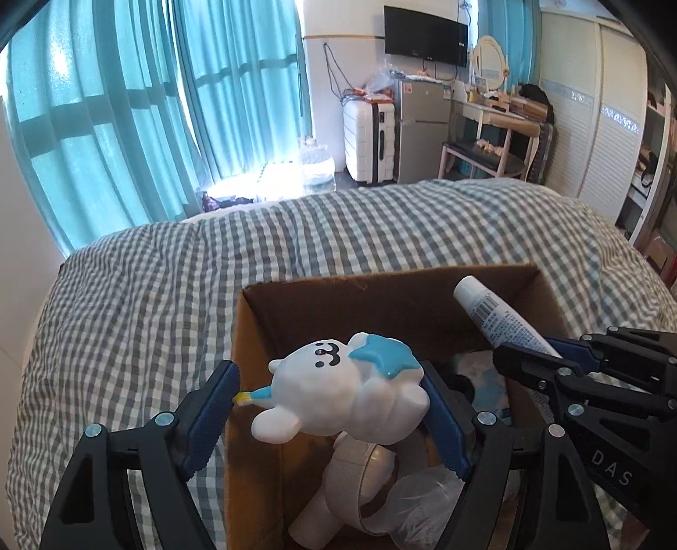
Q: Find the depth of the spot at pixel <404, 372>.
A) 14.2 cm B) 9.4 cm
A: B
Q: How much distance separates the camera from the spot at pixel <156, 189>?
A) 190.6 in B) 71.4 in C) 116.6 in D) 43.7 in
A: D
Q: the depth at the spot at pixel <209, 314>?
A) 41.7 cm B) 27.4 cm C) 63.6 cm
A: B
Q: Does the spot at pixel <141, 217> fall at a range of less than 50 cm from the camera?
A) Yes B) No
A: B
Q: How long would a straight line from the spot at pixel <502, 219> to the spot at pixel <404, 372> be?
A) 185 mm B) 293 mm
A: B
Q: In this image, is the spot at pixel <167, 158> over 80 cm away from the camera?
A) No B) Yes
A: B
